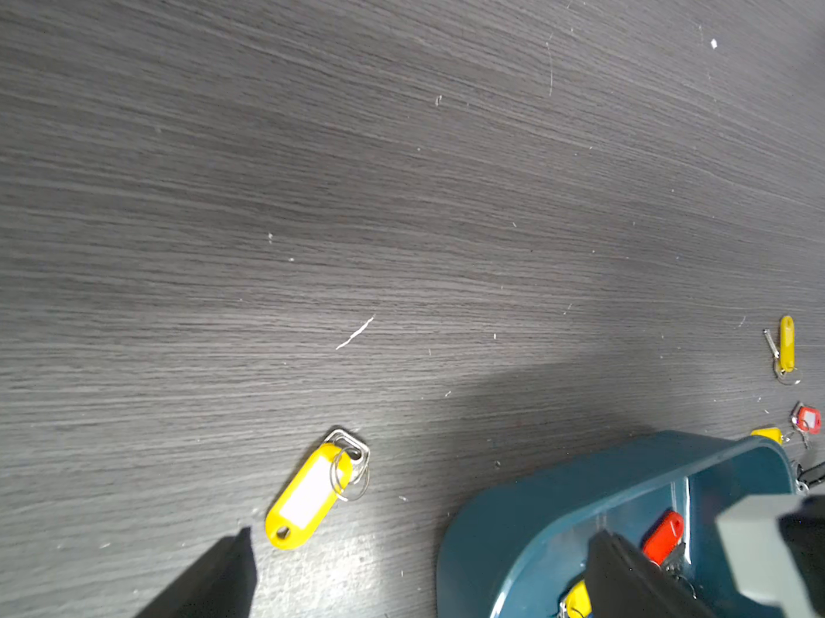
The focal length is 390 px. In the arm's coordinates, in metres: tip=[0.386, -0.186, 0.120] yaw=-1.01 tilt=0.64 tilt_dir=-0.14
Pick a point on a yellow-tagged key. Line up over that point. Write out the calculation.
Yellow-tagged key: at (310, 496)
Spot straight below the gripper: (320, 456)
Offset right in the picture: about -0.004 m
Offset up in the picture: about -0.016 m
Picture right, in the arm's axes = (cos(yaw), sin(yaw)) = (cos(-1.01), sin(-1.01)) = (0.532, -0.847)
Picture up, in the arm's axes = (-sin(yaw), cos(yaw)) = (0.847, 0.532)
Move = offset right * picture right + offset up * picture up = -0.004 * (0.532, -0.847) + (-0.016) * (0.847, 0.532) = (-0.016, -0.005) m
Target = tip + move = (0.386, -0.186) + (-0.016, -0.005) = (0.370, -0.191) m
Length of the move = sqrt((-0.016)^2 + (-0.005)^2) = 0.017 m
Already lined up (within 0.02 m)? 0.017 < 0.02, so yes
